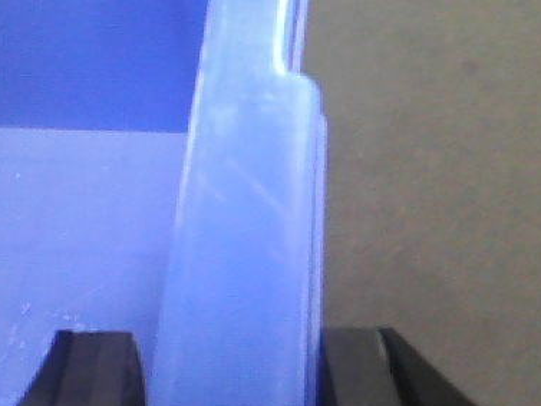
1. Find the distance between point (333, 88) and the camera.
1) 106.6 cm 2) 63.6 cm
2)
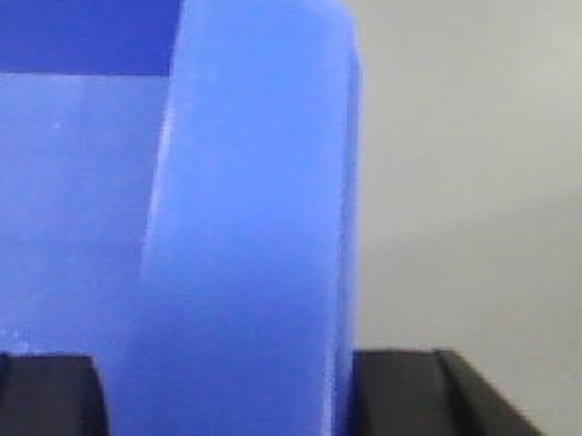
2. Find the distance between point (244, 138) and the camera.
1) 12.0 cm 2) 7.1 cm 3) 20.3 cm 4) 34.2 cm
1)
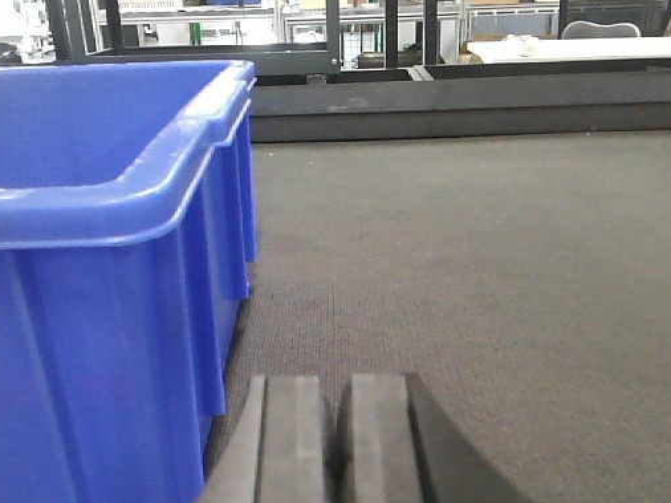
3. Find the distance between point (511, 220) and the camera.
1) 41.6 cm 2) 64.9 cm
2)
